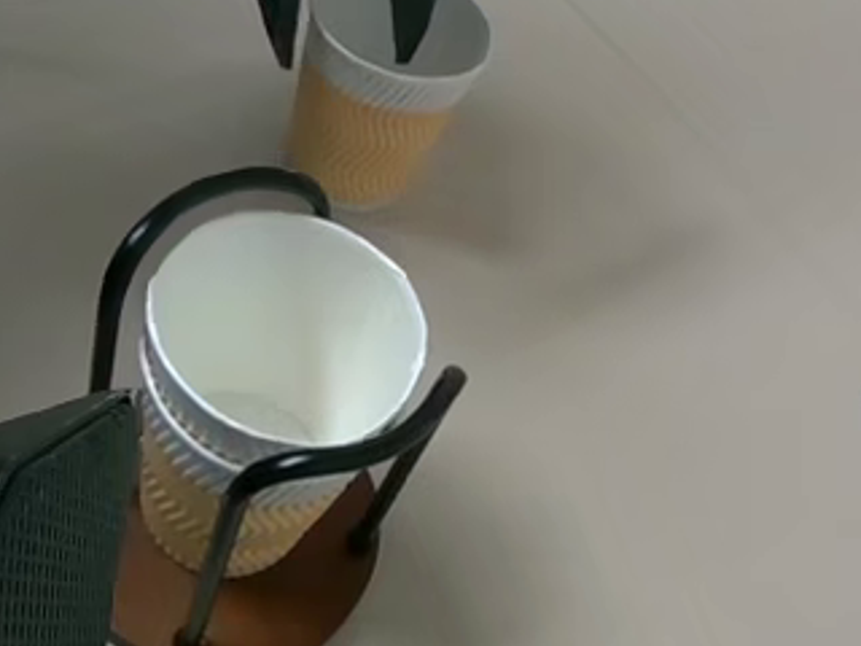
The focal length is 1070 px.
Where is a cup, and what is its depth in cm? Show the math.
Location: (372, 117)
Endpoints: (301, 62), (449, 112)
Apparent size = √((449 − 301)² + (112 − 62)²) = 156 px
Real size ≈ 5.8 cm
Depth = focal length × real size ÷ apparent size = 1070 × 5.8 ÷ 156 = 39.8 cm
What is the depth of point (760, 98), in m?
0.585
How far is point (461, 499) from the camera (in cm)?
37.9
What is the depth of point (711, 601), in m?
0.384
